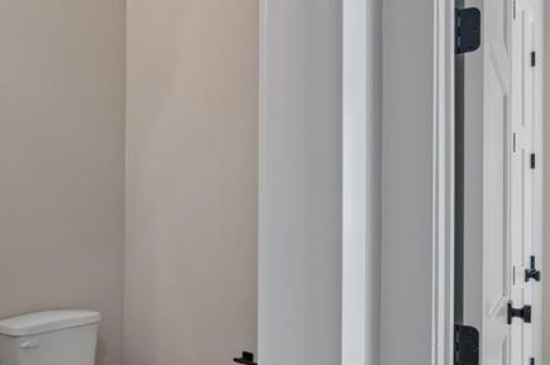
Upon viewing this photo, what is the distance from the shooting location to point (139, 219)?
2.41m

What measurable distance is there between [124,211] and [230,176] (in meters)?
0.62

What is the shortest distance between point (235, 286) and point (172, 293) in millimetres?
343

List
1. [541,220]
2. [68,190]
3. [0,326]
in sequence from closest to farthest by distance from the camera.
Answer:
[0,326]
[68,190]
[541,220]

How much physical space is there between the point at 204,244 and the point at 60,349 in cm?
70

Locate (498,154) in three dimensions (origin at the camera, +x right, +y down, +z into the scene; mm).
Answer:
(518, -58, 1372)

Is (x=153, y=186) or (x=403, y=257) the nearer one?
(x=403, y=257)

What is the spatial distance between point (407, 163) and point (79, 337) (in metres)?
1.59

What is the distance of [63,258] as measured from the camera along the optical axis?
2.14 m

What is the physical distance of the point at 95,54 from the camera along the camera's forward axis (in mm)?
2355

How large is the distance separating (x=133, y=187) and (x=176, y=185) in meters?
0.26

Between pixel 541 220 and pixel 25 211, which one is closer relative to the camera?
pixel 25 211

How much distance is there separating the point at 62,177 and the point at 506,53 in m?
1.63

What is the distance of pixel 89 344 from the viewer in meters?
2.01

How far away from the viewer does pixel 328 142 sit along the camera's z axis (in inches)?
30.0

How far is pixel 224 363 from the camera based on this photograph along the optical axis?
2121 mm

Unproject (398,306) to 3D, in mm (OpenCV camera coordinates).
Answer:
(187, 195, 851)

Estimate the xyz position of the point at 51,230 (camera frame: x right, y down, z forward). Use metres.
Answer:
(-0.92, 0.20, 2.09)

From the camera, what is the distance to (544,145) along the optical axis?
13.0ft

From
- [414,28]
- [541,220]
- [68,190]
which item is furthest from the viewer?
[541,220]

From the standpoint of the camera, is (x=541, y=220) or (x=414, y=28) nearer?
(x=414, y=28)

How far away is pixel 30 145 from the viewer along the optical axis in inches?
80.4

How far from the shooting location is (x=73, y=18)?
2.27m
